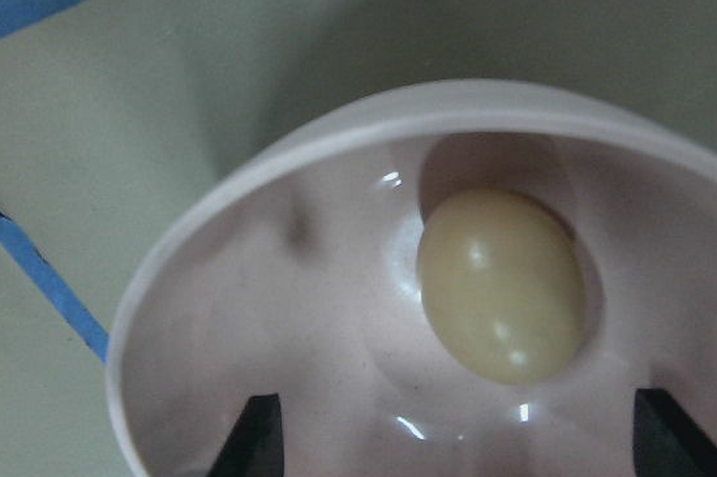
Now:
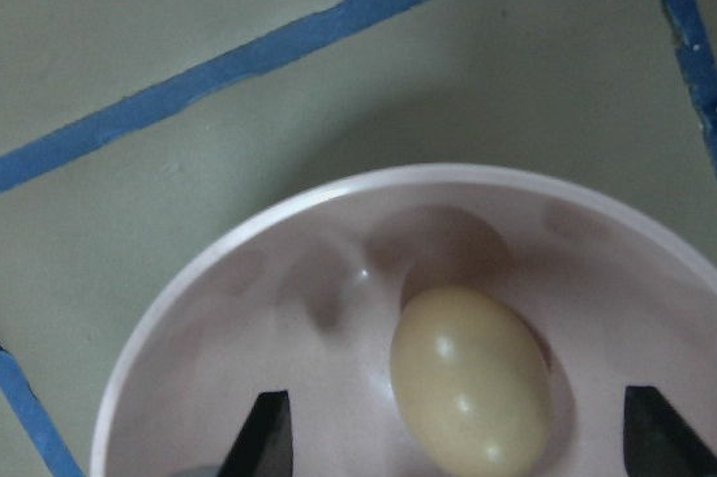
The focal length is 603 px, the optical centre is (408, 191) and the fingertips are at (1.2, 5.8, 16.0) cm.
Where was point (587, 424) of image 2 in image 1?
[615, 322]
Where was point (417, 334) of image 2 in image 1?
[449, 243]
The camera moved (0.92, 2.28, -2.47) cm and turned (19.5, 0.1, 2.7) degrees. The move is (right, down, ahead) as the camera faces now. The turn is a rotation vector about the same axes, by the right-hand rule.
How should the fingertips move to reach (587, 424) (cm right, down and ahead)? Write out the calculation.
Match in image 1: (615, 322)
Lens distortion: small
Corrected for the turn = (615, 322) rotated by (-19.5, -0.1, -2.7) degrees = (656, 552)
Parallax in y = 552 - 424 = 128 px
Pixels from centre = 552 - 191 = 361 px
Depth = (focal length · move down - pixels from centre · move ahead) / parallax = (603 · 2.28 - 361 · (-2.47)) / 128 = (1374.84 - (-891.67)) / 128 = 2266.51 / 128 = 17.7 cm
Right of the camera = (x - centre x) · depth / focal length = (587 - 408) · 17.7 / 603 = 5.3 cm
Down from the camera = (y - centre y) · depth / focal length = (424 - 191) · 17.7 / 603 = 6.8 cm
From the fingertips = (right, down, depth) - fingertips = (5.3, 6.8, 17.7) - (1.2, 5.8, 16.0) = (4.1, 1.0, 1.7) cm
Would the fingertips close on that exact spot? no
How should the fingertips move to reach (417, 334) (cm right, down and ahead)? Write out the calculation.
Match in image 1: (449, 243)
Lens distortion: small
Corrected for the turn = (449, 243) rotated by (-19.5, -0.1, -2.7) degrees = (460, 463)
Parallax in y = 463 - 334 = 129 px
Pixels from centre = 463 - 191 = 272 px
Depth = (focal length · move down - pixels from centre · move ahead) / parallax = (603 · 2.28 - 272 · (-2.47)) / 129 = (1374.84 - (-671.84)) / 129 = 2046.68 / 129 = 15.9 cm
Right of the camera = (x - centre x) · depth / focal length = (417 - 408) · 15.9 / 603 = 0.2 cm
Down from the camera = (y - centre y) · depth / focal length = (334 - 191) · 15.9 / 603 = 3.8 cm
From the fingertips = (right, down, depth) - fingertips = (0.2, 3.8, 15.9) - (1.2, 5.8, 16.0) = (-1.0, -2.0, -0.1) cm
Would the fingertips close on that exact spot? no
